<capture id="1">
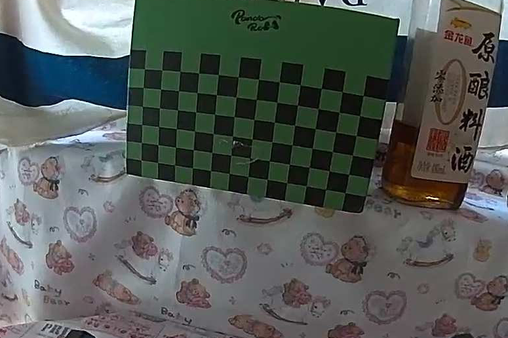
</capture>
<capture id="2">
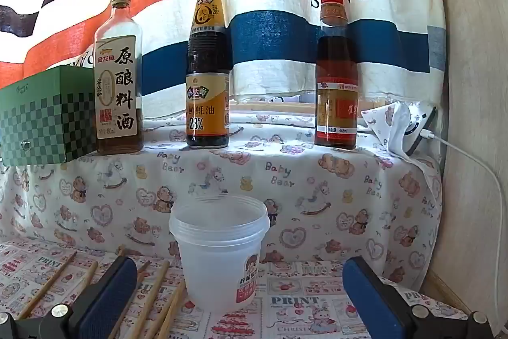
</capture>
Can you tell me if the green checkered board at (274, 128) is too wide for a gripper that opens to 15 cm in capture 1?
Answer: No
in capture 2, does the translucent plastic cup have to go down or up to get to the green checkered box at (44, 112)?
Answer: Up
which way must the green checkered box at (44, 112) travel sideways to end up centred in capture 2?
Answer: Right
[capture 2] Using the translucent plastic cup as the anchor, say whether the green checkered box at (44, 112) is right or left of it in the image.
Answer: Left
